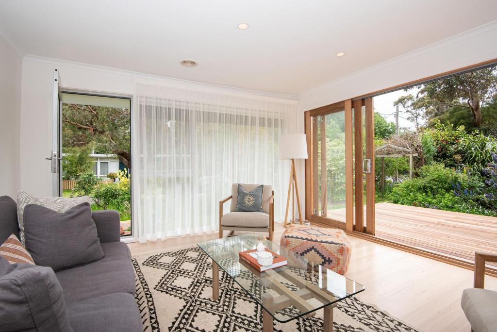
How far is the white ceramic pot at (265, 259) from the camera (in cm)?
183.0
